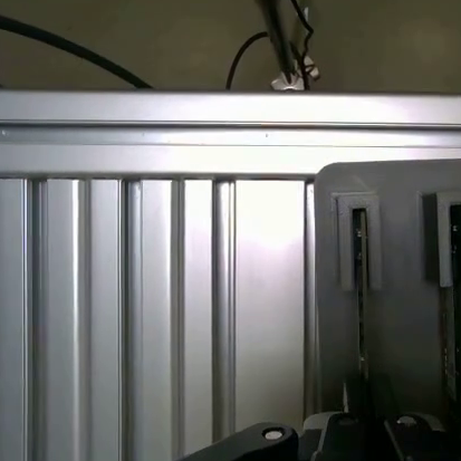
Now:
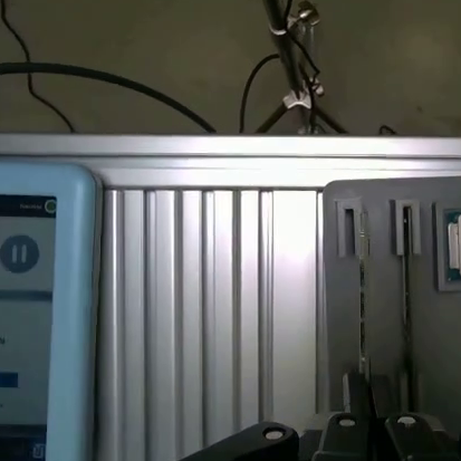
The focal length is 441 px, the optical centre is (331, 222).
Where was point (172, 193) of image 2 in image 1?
[75, 184]
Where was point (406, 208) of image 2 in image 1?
[456, 207]
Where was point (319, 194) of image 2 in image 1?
[309, 186]
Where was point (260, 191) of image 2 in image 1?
[216, 181]
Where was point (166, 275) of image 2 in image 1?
[66, 314]
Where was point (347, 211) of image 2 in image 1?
[355, 212]
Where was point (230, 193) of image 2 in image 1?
[168, 184]
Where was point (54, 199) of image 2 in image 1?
out of view
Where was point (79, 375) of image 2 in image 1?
out of view
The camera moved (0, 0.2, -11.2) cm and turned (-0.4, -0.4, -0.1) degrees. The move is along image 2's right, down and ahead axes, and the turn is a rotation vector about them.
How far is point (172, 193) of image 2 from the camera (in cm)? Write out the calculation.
Same point in image 1: (75, 184)
Lens distortion: small
With the camera's turn undone = (75, 184) rotated by (0.4, 0.4, 0.1) degrees = (79, 181)
Parallax in x = 79 - 172 = -93 px
Pixels from centre = 79 - 331 = -252 px
Depth = (focal length * move right - pixels from centre * move ahead) / parallax = (441 * 0 - (-252) * (-11.2)) / (-93) = (0 - 2822.4) / (-93) = -2822.4 / (-93) = 30.3 cm
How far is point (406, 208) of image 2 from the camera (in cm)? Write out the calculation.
Same point in image 1: (456, 207)
Lens distortion: small
With the camera's turn undone = (456, 207) rotated by (0.4, 0.4, 0.1) degrees = (459, 204)
Parallax in x = 459 - 406 = 53 px
Pixels from centre = 459 - 331 = 128 px
Depth = (focal length * move right - pixels from centre * move ahead) / parallax = (441 * 0 - 128 * (-11.2)) / 53 = (0 - (-1433.6)) / 53 = 1433.6 / 53 = 27.0 cm
